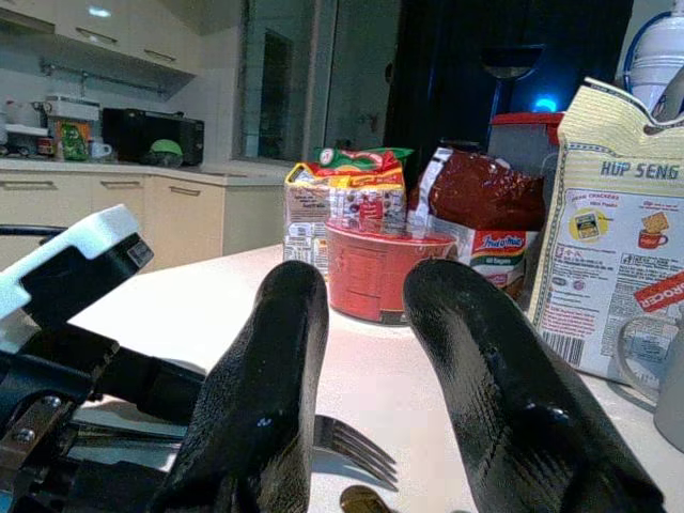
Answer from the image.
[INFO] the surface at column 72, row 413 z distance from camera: 6.2 inches.
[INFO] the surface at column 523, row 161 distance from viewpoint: 19.1 inches.
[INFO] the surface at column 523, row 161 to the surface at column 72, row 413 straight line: 18.6 inches.
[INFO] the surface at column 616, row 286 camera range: 12.5 inches.
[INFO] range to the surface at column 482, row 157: 18.1 inches.
